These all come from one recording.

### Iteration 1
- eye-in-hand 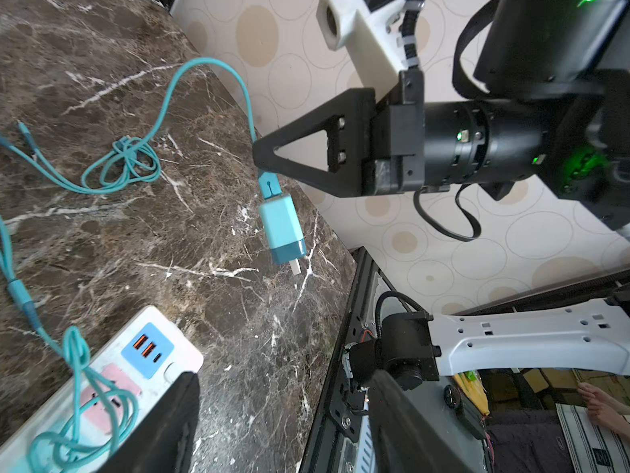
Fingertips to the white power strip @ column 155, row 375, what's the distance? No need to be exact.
roughly 0.19 m

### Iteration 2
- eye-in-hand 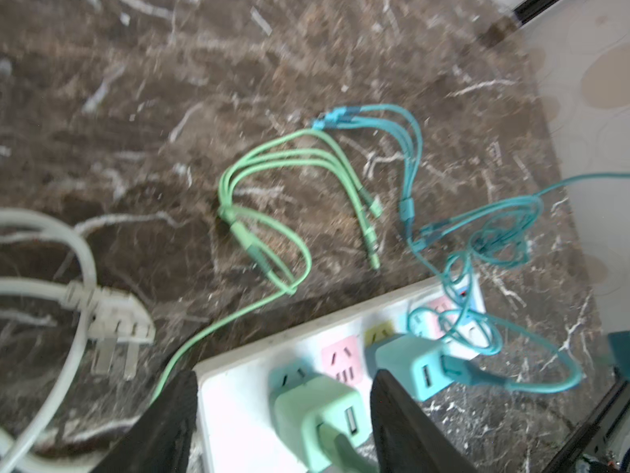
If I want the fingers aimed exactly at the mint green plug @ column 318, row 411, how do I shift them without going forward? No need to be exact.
Translate 0.02 m right and 0.05 m down.

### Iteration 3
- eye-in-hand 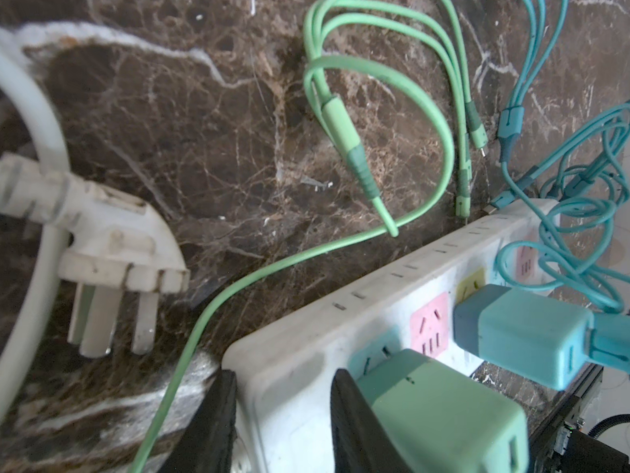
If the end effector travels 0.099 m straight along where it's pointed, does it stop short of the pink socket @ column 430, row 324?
No.
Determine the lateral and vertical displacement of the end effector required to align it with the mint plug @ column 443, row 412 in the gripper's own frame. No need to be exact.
Correction is 0.05 m right and 0.00 m down.
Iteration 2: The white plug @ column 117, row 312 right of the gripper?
No.
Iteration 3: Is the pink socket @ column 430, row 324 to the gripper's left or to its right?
The answer is right.
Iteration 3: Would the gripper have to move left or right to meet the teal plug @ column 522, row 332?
Hmm, right.
